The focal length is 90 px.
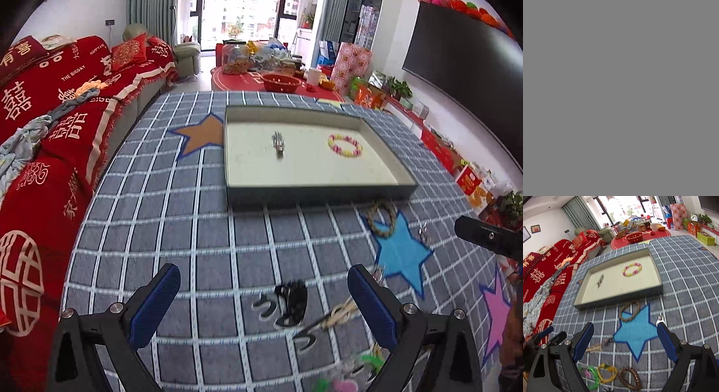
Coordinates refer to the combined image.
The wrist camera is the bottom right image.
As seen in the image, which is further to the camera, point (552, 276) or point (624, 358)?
point (552, 276)

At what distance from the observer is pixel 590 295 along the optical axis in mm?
334

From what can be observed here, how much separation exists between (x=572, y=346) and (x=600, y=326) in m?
0.18

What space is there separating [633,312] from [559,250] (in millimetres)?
2176

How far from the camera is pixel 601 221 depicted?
302.5 centimetres

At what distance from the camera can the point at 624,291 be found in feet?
0.90

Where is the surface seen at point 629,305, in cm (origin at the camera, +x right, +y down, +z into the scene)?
(2.2, 3.1, 23.9)

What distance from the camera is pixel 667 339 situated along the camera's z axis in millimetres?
72

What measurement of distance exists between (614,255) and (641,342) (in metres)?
0.43

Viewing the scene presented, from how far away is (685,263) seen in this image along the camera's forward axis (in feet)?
0.80

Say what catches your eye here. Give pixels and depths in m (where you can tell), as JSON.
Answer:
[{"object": "pink-and-yellow bead bracelet", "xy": [631, 269]}, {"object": "shallow grey tray", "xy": [618, 300], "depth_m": 0.247}, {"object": "silver clip", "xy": [600, 281], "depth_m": 0.354}, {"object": "yellow bangle", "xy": [606, 372]}, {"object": "brown bead bracelet", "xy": [631, 379]}, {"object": "woven rope bracelet", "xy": [629, 311]}]

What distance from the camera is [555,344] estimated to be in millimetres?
130

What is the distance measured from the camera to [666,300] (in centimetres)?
20.4

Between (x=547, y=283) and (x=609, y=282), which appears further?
(x=547, y=283)

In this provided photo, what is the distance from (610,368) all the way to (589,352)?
80 mm

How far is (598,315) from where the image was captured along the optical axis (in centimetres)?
26.3

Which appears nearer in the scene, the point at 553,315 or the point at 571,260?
the point at 553,315

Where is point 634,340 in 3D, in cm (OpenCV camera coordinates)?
(2.8, 10.0, 18.0)
